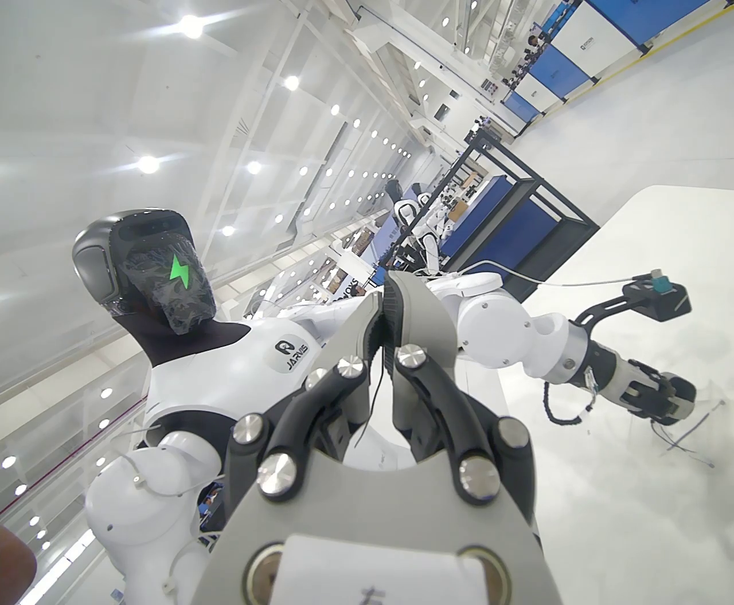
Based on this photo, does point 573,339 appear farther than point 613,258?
No

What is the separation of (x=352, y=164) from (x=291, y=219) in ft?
6.506

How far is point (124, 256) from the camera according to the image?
1.264ft

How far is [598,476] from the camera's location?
1.221 ft

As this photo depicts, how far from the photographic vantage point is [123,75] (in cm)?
241.7

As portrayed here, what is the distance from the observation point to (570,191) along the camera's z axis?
2.444 meters

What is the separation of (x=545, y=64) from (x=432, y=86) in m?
2.810

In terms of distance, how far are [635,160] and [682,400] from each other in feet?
8.130

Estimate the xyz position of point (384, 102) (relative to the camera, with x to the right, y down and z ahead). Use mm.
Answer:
(80, -4374, 6242)

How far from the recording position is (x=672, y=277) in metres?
0.471

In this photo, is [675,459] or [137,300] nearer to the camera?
[675,459]

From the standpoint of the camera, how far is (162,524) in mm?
303

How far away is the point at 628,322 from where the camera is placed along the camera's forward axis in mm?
496

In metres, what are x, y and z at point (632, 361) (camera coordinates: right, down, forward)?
(0.283, 0.081, 0.303)

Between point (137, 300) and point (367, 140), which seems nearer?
point (137, 300)

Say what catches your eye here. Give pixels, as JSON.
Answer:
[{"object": "thin dark strand", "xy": [375, 389]}]

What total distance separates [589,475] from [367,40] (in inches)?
242.07

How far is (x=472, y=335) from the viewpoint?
0.300 meters
